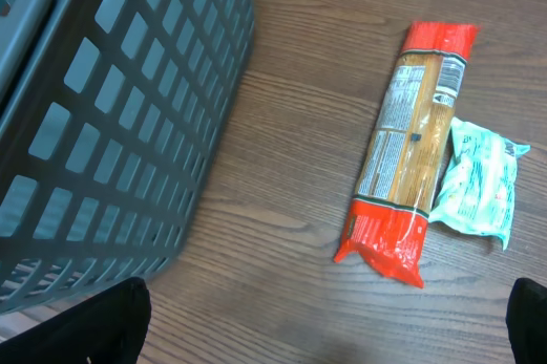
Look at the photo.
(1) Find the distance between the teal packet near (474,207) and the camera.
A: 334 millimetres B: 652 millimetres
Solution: A
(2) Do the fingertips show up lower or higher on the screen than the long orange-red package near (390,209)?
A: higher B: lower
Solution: B
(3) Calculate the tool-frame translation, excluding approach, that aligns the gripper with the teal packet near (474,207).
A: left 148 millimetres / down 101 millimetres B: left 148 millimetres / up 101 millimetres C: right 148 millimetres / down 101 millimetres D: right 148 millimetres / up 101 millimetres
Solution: C
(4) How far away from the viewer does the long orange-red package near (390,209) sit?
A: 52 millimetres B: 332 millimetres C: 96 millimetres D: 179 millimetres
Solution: B
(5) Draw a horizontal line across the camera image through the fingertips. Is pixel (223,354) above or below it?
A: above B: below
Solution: B
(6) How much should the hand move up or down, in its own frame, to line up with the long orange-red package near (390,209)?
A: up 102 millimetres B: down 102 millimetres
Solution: B
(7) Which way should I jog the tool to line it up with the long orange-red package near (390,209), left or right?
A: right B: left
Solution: A
